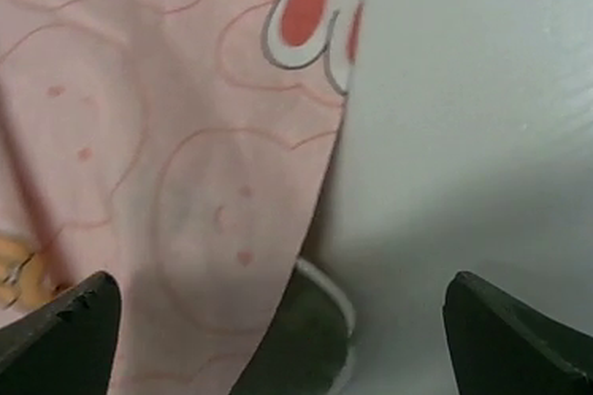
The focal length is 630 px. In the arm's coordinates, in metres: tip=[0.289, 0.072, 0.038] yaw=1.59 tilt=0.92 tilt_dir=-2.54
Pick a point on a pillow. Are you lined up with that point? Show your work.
Pillow: at (290, 351)
Going straight down, the gripper lands at: (379, 251)
Error right in the picture ≈ -0.025 m
Error up in the picture ≈ -0.033 m
Picture right, in the arm's axes = (cos(yaw), sin(yaw)) = (cos(1.59), sin(1.59)) = (-0.019, 1.000)
Picture up, in the arm's axes = (-sin(yaw), cos(yaw)) = (-1.000, -0.019)
Move = error right · picture right + error up · picture up = -0.025 · (-0.019, 1.000) + (-0.033) · (-1.000, -0.019) = (0.033, -0.024) m
New position = tip + move = (0.289, 0.072) + (0.033, -0.024) = (0.322, 0.048) m
Length of the move = √(0.033² + (-0.024)²) = 0.041 m
Lined up (within 0.02 m)? 0.041 ≥ 0.02, so no
